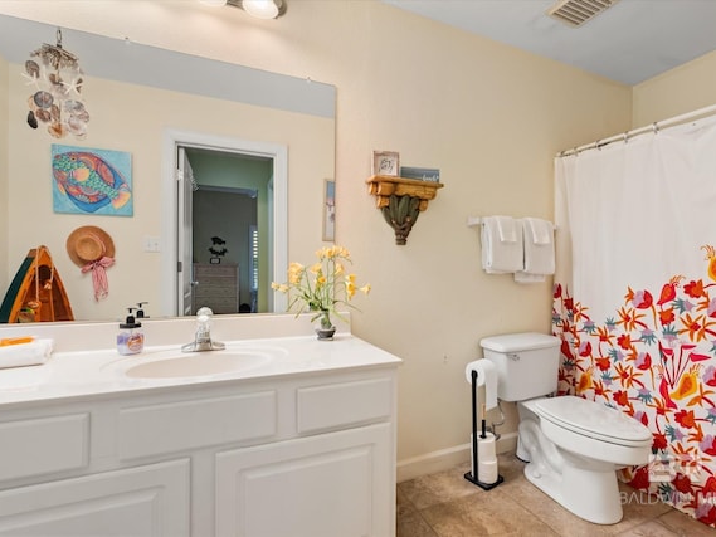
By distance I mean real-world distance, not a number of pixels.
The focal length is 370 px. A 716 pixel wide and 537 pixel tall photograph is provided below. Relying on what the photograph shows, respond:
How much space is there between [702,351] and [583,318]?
1.83 ft

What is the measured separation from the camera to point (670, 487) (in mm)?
1662

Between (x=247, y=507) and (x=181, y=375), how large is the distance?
19.0 inches

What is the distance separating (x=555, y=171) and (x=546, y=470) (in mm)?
1697

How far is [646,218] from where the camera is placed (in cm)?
177

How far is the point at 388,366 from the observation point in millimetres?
1220

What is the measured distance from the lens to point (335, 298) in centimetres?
167

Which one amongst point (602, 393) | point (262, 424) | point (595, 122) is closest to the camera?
point (262, 424)

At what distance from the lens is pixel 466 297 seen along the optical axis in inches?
78.7

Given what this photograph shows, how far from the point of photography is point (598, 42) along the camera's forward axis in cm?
199

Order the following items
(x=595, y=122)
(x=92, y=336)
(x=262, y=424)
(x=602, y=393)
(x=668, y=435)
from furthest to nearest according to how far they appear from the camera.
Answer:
1. (x=595, y=122)
2. (x=602, y=393)
3. (x=668, y=435)
4. (x=92, y=336)
5. (x=262, y=424)

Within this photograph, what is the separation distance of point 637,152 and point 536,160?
511 millimetres

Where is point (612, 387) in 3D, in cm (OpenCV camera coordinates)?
(136, 64, 191)

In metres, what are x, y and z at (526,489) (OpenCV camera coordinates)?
(0.84, 1.09, 1.78)

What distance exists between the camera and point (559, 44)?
2.03 meters

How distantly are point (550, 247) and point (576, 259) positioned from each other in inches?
7.3

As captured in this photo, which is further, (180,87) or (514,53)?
(514,53)

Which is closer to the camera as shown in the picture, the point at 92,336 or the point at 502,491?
the point at 92,336

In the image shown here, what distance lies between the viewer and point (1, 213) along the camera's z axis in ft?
4.08

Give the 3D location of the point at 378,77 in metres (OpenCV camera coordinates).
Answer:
(0.10, -0.93, 1.77)

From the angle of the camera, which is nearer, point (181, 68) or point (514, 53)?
point (181, 68)

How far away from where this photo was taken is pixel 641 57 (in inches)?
83.0

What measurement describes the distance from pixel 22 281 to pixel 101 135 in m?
0.56
